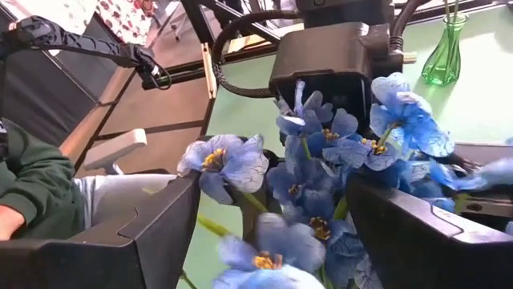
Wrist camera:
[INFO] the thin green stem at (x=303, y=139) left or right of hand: right
